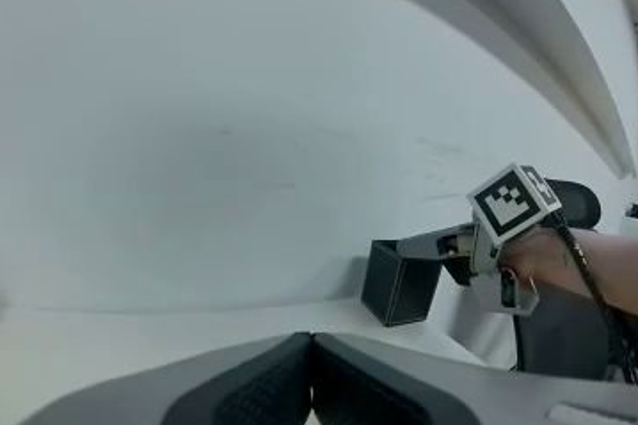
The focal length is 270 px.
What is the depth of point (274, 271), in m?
0.41
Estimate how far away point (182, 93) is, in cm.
30.9
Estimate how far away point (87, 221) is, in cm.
29.0
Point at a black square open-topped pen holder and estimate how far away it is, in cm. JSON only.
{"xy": [398, 294], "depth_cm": 38.1}
